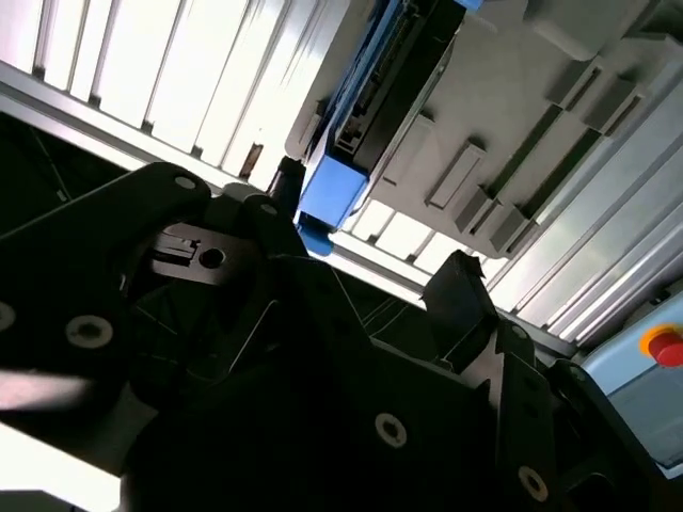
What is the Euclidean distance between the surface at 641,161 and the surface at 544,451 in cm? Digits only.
33.9
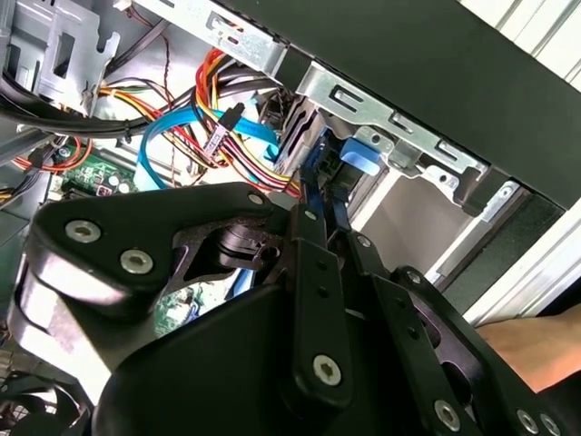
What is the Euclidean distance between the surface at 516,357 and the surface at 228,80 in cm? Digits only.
40.5
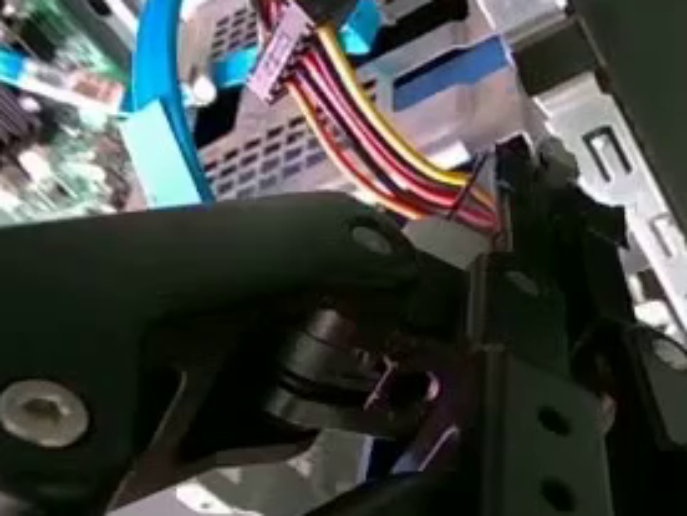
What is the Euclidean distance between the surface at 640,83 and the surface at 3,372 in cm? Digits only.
11.3
